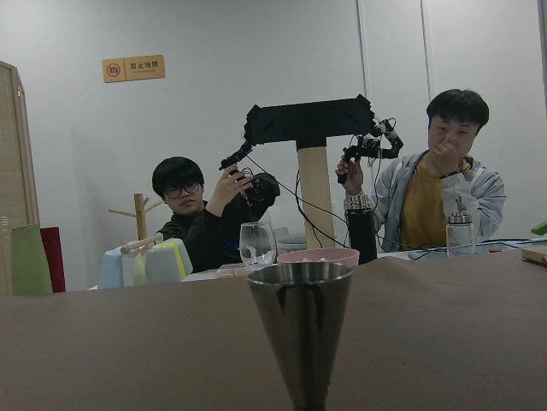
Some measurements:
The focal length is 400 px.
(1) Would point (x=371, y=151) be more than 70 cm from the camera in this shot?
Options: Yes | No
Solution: Yes
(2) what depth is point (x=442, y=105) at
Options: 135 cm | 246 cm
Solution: 135 cm
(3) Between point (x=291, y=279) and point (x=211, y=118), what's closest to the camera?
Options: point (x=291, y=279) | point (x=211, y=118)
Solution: point (x=291, y=279)
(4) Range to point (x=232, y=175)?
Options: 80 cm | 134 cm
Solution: 134 cm
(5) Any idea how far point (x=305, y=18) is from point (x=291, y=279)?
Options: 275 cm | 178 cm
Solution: 275 cm
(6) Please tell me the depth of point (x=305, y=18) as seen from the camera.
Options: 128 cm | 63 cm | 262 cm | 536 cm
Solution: 262 cm
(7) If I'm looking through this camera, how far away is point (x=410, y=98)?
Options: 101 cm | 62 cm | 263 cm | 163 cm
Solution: 263 cm
